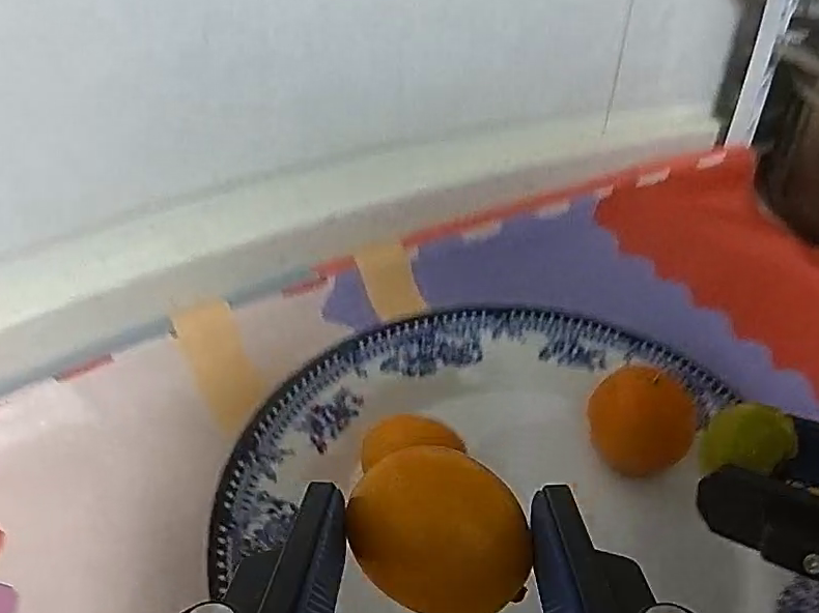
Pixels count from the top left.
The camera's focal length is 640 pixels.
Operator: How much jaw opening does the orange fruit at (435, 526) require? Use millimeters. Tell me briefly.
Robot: For the orange fruit at (435, 526), the width is 36 mm.
